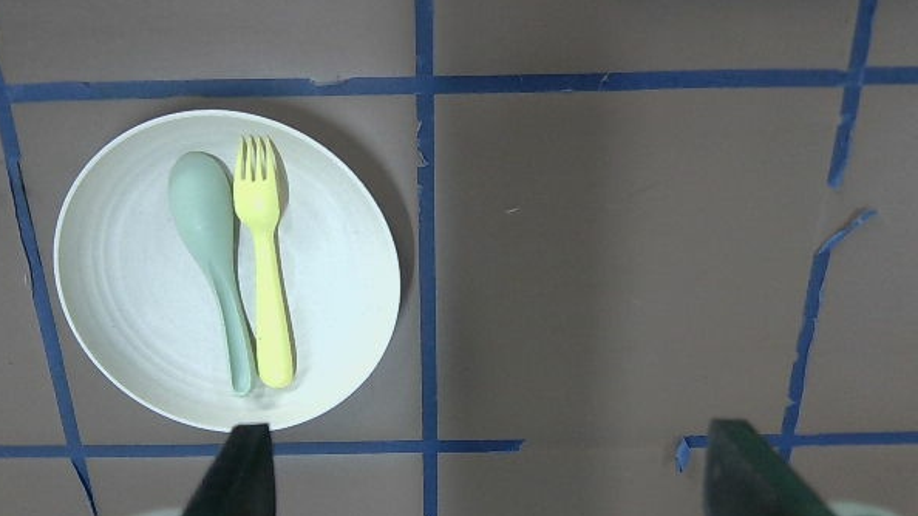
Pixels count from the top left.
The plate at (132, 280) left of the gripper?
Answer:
Yes
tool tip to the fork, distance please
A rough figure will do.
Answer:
Roughly 292 mm.
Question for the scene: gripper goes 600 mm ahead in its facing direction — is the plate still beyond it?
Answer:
No
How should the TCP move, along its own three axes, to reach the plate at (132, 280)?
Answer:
Left 200 mm, down 28 mm, forward 269 mm.
